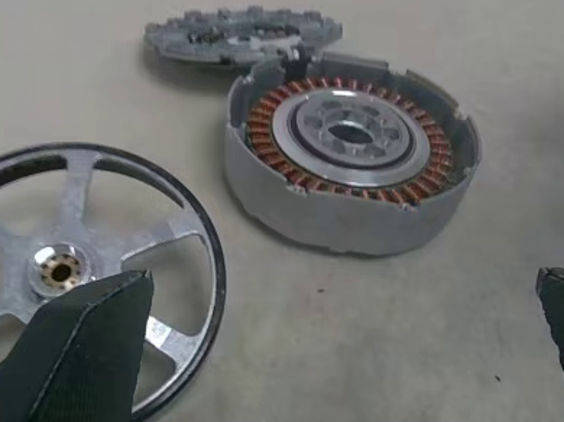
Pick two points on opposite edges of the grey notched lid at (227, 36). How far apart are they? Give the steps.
True size: about 7.5 cm
Edge pixels: (145, 36), (340, 36)
Size in pixels = 340 - 145 = 195 px
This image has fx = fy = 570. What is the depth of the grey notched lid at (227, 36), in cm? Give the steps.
Depth = focal length * true size / size in pixels = 570 * 7.5 / 195 = 21.9 cm
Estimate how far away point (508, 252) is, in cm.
17.4
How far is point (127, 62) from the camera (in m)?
0.218
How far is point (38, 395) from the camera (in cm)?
6.1
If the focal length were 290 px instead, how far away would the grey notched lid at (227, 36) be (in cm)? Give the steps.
Depth = focal length * true size / size in pixels = 290 * 7.5 / 195 = 11.2 cm
